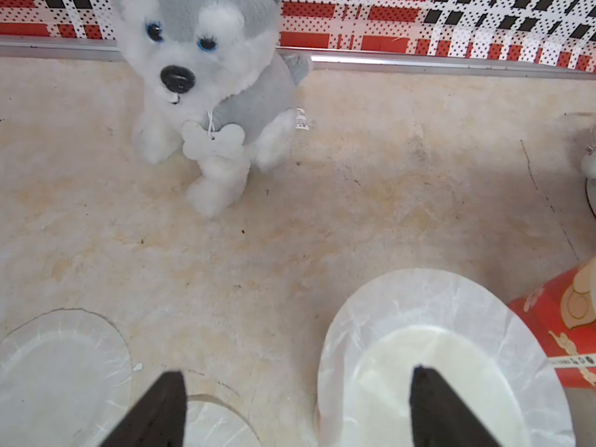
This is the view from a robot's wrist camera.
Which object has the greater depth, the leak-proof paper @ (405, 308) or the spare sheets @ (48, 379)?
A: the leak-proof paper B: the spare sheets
B: the spare sheets
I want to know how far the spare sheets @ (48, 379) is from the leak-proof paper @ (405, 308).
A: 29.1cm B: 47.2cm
A: 29.1cm
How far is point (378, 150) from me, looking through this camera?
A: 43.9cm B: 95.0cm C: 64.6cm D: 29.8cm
A: 43.9cm
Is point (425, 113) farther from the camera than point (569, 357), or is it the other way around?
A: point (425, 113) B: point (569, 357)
A: point (425, 113)
